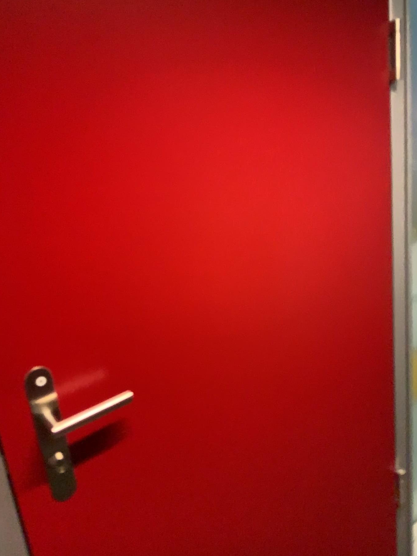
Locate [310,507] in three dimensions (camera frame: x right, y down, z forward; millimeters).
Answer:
(245, 549, 1172)

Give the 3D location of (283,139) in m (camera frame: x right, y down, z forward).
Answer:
(0.14, -0.26, 0.93)

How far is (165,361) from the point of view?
34.0 inches

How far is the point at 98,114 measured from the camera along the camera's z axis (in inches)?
28.3

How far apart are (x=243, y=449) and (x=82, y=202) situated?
61 centimetres

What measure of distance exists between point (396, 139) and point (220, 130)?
50 centimetres

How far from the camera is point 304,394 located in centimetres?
109

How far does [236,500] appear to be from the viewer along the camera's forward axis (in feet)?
3.37

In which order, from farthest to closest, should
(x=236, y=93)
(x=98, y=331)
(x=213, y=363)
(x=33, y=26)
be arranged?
(x=213, y=363) > (x=236, y=93) > (x=98, y=331) > (x=33, y=26)

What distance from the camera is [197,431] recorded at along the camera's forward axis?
3.06ft

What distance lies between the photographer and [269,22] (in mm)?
867

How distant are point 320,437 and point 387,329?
0.32 m

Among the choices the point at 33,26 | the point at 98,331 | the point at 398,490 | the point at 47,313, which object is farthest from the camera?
the point at 398,490

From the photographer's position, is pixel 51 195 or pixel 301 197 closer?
pixel 51 195

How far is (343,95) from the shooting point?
1.01m

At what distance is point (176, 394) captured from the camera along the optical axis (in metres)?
0.89

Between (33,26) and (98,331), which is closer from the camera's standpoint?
(33,26)

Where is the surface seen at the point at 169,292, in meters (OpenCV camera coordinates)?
(-0.07, 0.02, 0.85)

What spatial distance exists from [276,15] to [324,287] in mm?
549

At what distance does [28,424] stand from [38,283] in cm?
22

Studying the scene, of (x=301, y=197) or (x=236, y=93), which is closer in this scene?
(x=236, y=93)

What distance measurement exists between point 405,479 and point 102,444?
0.99m

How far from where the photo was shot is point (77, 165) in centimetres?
71
